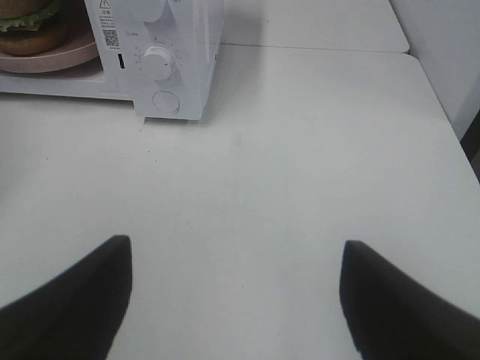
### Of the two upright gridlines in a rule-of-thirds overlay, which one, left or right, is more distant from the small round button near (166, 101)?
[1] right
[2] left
[1]

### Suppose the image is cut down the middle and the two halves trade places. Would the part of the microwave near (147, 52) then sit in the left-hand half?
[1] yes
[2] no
[2]

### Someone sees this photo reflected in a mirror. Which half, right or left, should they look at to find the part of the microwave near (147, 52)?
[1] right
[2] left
[1]

